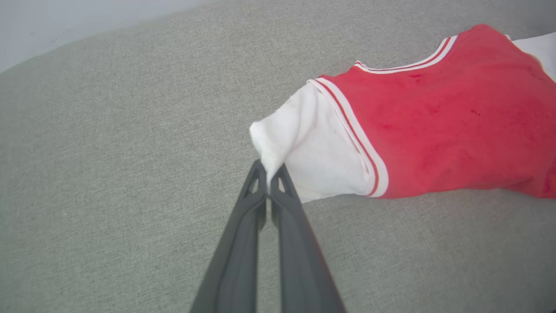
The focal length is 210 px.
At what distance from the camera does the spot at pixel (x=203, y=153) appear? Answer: 0.206 metres
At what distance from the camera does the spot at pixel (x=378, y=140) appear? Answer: 0.180 metres
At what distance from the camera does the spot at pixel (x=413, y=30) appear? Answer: 0.268 metres
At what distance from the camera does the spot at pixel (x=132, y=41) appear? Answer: 0.280 metres
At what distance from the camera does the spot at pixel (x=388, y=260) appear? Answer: 0.176 metres
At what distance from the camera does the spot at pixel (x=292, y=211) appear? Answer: 0.070 metres
